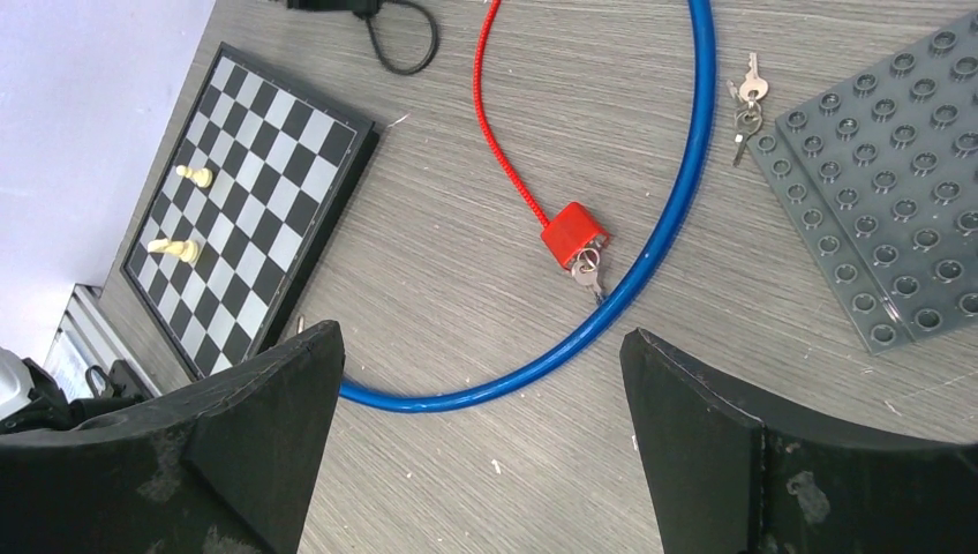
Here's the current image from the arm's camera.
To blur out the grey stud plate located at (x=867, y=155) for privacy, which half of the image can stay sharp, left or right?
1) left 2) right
1
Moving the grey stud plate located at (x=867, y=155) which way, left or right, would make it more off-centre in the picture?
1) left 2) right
2
